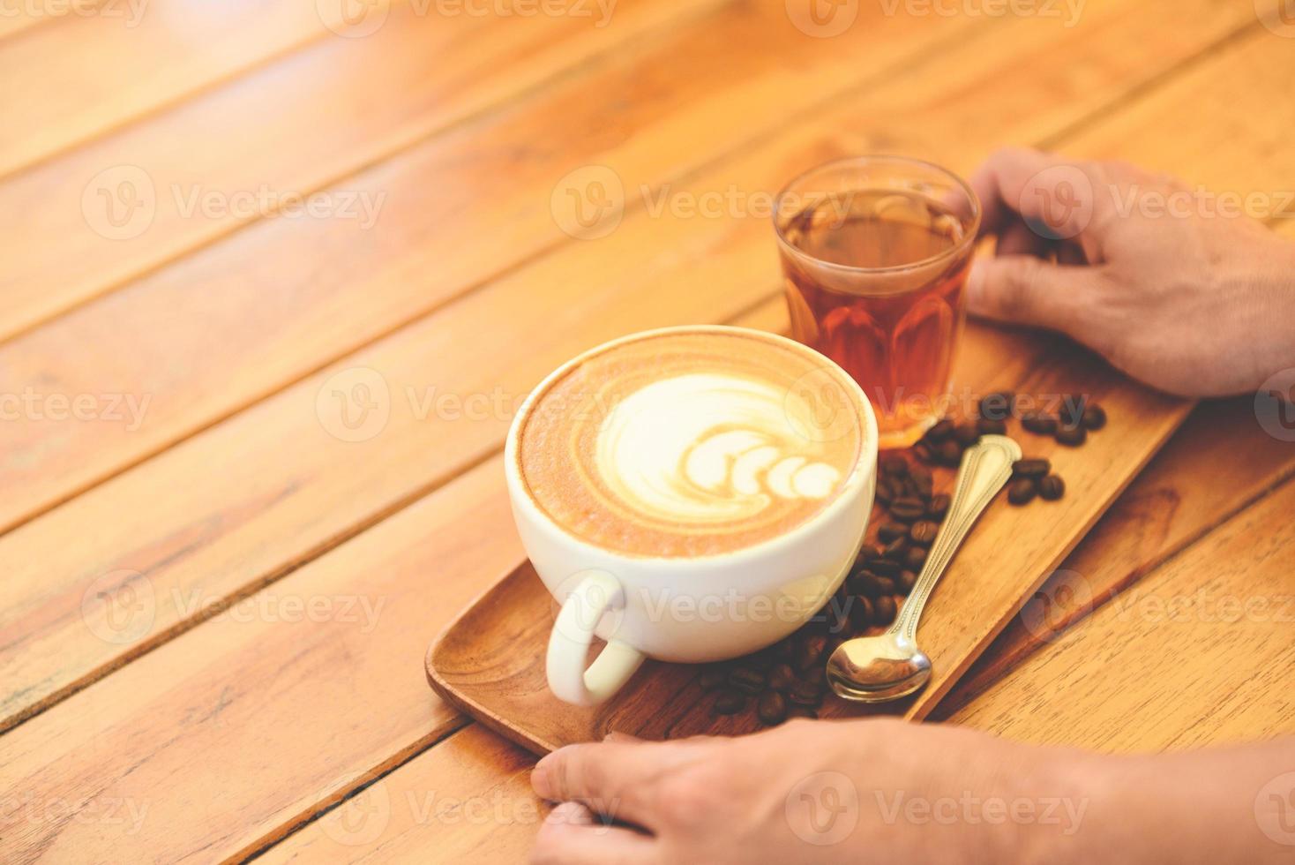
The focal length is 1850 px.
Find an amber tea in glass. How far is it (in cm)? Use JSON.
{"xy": [880, 279], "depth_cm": 58.2}
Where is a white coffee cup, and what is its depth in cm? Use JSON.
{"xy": [685, 584], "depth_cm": 49.3}
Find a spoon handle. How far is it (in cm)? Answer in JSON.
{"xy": [960, 518], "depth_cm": 56.6}
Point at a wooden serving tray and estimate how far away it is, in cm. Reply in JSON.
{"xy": [949, 620], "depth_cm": 54.0}
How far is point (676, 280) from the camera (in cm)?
68.5
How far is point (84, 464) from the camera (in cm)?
63.3
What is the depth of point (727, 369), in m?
0.557
